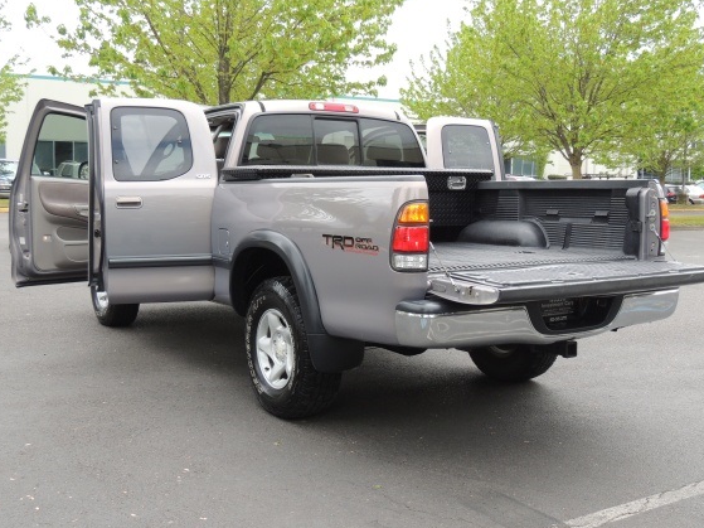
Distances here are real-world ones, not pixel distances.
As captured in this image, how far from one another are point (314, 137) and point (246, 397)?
6.79 ft

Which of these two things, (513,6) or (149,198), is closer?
(149,198)

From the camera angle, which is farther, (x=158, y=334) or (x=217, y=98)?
(x=217, y=98)

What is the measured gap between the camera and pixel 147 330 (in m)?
7.49

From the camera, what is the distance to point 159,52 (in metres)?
17.2

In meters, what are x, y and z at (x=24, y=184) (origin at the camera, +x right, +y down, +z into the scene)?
(-2.77, -0.67, 6.72)

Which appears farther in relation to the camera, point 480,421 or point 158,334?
point 158,334

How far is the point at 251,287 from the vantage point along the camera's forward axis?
5494 mm

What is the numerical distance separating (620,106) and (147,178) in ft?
62.8

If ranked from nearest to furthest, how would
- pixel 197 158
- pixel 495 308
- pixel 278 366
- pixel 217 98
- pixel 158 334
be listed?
1. pixel 495 308
2. pixel 278 366
3. pixel 197 158
4. pixel 158 334
5. pixel 217 98

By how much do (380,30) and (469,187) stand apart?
13.2 meters

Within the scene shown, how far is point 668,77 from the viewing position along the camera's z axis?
70.0 feet

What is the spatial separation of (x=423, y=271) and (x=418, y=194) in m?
0.39

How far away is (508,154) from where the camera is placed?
107 feet

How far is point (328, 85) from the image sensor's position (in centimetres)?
1807

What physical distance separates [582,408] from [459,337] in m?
1.83

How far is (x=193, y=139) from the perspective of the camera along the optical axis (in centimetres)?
593

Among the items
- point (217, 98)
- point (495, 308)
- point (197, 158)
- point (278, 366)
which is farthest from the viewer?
point (217, 98)

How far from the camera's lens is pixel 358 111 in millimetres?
6382

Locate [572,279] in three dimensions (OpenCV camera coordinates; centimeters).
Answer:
(114, 8, 406)

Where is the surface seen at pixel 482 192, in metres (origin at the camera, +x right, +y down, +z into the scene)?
(1.01, -0.55, 6.03)

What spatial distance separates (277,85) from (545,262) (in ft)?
48.0

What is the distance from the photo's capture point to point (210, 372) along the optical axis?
19.8 feet
